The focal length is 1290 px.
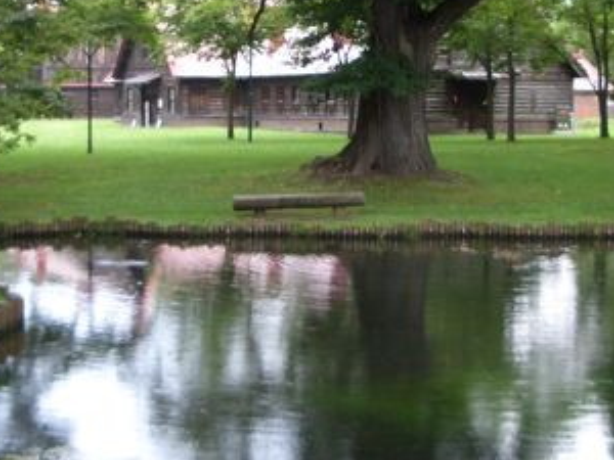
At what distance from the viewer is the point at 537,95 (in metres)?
57.9

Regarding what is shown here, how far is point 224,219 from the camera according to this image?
23.6 meters

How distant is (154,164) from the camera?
3380 cm

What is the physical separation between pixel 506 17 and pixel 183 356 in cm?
3339

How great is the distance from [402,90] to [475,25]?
16.5 m

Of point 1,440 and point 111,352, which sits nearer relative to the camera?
point 1,440

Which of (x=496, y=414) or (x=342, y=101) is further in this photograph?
(x=342, y=101)

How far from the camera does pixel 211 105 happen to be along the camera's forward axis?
207ft

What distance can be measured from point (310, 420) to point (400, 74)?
1819cm

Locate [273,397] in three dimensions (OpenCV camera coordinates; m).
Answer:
(-0.30, 1.49, 11.57)

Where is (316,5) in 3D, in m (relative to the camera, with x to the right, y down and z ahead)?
(0.23, -5.65, 32.14)

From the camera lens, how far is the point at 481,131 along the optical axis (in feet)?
187

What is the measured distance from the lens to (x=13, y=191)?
2834 cm

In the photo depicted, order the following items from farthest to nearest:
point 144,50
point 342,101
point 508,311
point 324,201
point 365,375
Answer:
1. point 144,50
2. point 342,101
3. point 324,201
4. point 508,311
5. point 365,375

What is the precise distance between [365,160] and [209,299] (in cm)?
1302

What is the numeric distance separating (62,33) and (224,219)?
4.42 metres

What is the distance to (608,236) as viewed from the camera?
896 inches

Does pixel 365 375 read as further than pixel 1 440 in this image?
Yes

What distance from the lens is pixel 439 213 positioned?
24449 mm

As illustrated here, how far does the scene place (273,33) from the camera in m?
48.8

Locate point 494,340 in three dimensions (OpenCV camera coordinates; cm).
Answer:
(207, 122, 1421)

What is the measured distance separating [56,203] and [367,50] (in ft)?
27.2

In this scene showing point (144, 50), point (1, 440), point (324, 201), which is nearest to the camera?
point (1, 440)
